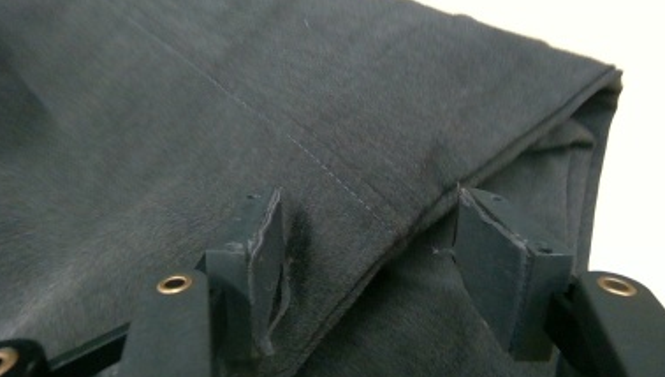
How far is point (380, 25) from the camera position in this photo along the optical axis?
0.596 ft

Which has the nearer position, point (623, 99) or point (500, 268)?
point (500, 268)

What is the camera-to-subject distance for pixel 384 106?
0.528 feet

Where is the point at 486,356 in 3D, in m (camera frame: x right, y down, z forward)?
(0.043, 0.047, 0.107)

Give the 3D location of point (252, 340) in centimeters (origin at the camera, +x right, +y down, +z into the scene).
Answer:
(-1.5, 2.9, 7.3)

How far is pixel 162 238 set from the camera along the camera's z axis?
0.135 metres

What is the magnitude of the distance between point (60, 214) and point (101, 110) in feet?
0.194

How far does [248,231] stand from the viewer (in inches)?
3.14

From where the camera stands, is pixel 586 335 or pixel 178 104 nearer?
pixel 586 335

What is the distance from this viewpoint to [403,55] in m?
0.171

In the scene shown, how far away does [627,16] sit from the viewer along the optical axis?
8.09 inches

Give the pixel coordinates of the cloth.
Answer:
(229, 94)

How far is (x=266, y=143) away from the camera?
164 millimetres

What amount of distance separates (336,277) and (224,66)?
0.415 ft

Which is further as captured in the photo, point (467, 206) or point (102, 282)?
point (102, 282)

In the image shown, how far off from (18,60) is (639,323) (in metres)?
0.308

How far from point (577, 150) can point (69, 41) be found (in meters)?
0.280

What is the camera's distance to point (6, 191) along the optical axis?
0.595 feet
